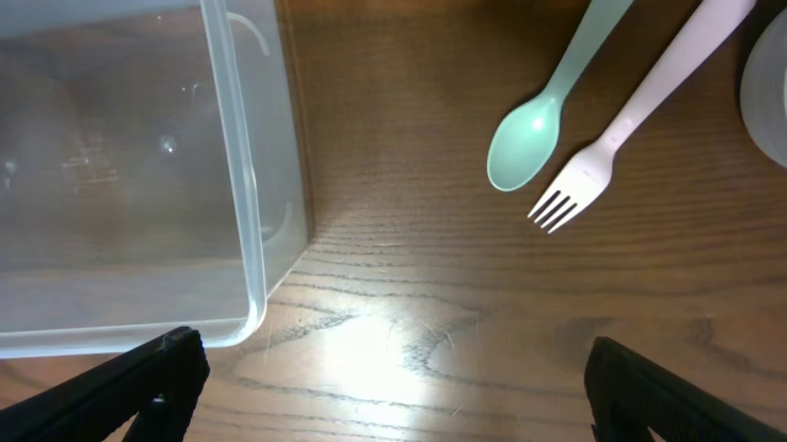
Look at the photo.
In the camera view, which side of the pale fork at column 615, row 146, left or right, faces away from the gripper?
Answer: right
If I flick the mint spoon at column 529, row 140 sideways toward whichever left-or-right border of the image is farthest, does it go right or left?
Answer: left
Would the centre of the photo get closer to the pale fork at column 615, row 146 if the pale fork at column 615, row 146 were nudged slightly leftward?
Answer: yes
